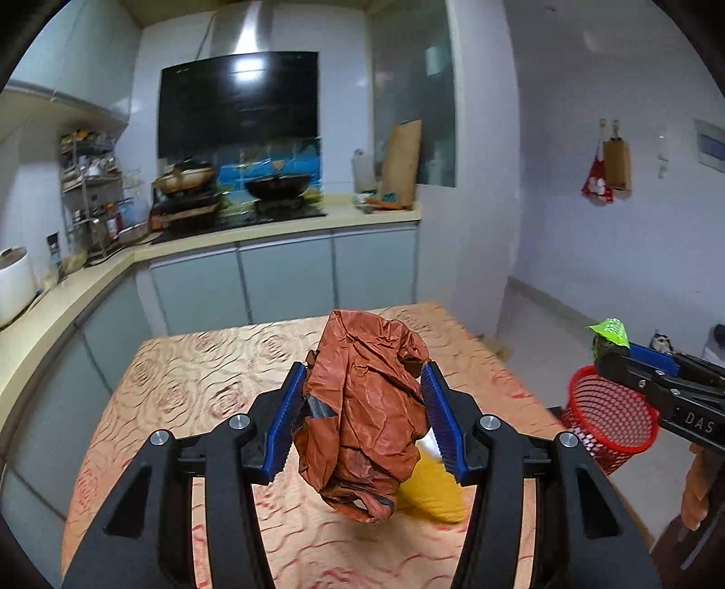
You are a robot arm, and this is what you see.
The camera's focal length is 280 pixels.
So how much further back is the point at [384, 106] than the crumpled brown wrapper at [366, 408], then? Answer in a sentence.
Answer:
Measured from the camera, the point at [384, 106] sits behind the crumpled brown wrapper at [366, 408] by 113.8cm.
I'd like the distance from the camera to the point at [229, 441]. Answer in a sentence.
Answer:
From where the picture was taken, the point at [229, 441] is about 6.3cm away.
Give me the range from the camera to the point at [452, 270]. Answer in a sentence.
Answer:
The picture puts the point at [452, 270] at a depth of 102.9cm.
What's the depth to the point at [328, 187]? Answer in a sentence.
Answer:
From the viewpoint of this photo, the point at [328, 187] is 149.1cm away.
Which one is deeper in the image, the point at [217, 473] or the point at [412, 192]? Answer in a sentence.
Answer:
Looking at the point at [412, 192] and the point at [217, 473], the one further back is the point at [412, 192].
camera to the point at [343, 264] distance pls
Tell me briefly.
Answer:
The point at [343, 264] is at a depth of 111.3cm.
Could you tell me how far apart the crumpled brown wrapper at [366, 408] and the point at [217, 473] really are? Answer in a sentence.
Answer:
The straight-line distance between the crumpled brown wrapper at [366, 408] and the point at [217, 473] is 6.1cm.
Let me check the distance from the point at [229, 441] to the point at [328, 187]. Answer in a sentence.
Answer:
Going straight from the point at [229, 441] to the point at [328, 187] covers 159.1cm.
